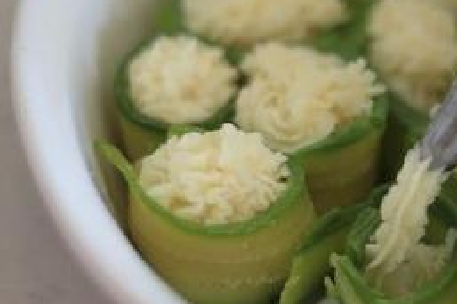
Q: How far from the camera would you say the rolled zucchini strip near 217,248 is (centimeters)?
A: I'd estimate 47.1 cm.
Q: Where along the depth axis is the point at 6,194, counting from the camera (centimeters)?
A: Looks like 55.5 cm.
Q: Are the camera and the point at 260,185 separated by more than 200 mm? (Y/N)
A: Y
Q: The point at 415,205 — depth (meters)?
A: I'd estimate 0.475 m.
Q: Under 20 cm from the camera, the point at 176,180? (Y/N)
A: N
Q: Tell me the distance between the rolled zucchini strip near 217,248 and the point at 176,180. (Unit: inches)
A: About 0.7 in, straight-line.
